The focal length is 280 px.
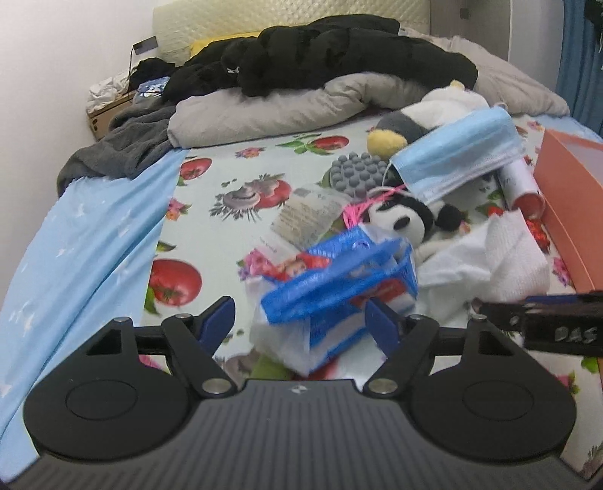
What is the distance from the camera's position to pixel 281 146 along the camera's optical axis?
50.1 centimetres

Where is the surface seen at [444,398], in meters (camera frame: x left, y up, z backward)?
(-0.032, -0.036, -0.049)

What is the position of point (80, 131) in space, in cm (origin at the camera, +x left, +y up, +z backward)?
(126.8, 60.7, -116.7)

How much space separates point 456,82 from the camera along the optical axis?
40.4cm

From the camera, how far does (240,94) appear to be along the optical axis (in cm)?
60.9

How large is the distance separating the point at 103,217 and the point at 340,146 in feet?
1.480

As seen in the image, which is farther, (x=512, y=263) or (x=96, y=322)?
(x=96, y=322)

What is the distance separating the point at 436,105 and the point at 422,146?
0.381 feet

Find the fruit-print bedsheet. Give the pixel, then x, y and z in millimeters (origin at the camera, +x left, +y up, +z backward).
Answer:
(241, 177), at (94, 95, -440)

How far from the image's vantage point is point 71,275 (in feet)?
1.070

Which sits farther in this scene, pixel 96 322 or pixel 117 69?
pixel 117 69

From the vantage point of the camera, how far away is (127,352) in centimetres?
6.6

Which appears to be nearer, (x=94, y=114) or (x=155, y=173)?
(x=155, y=173)

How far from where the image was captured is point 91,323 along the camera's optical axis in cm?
27.2

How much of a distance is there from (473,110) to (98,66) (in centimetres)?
191.0

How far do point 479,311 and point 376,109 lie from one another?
511 millimetres

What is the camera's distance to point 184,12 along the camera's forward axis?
3.980 ft

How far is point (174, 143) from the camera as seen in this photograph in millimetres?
570
